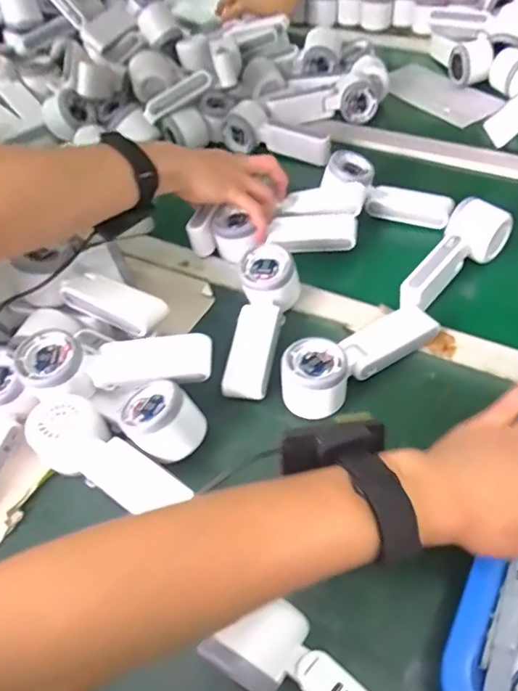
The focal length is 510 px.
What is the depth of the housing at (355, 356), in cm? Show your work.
Endpoints: (287, 409), (420, 309)
Real size ≈ 15.8 cm
Size in pixels = √((420 − 287)² + (409 − 309)²) = 166 px
Distance = focal length × real size / size in pixels = 510 × 15.8 / 166 = 48.5 cm
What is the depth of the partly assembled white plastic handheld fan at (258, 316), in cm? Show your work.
Endpoints: (275, 243), (250, 400)
Real size ≈ 16.2 cm
Size in pixels = √((275 − 250)² + (400 − 243)²) = 159 px
Distance = focal length × real size / size in pixels = 510 × 16.2 / 159 = 52.0 cm
